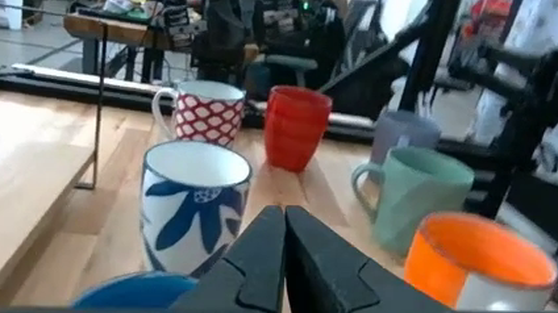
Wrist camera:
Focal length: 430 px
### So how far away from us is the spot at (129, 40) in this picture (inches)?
about 67 inches

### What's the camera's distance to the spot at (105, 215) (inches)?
about 16 inches

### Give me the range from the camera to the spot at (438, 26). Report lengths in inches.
about 30 inches

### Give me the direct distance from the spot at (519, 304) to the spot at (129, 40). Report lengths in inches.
about 68 inches

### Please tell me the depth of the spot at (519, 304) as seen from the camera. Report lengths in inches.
about 10 inches

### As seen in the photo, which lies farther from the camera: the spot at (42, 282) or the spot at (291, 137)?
the spot at (291, 137)

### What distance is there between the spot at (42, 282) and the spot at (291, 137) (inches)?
about 14 inches

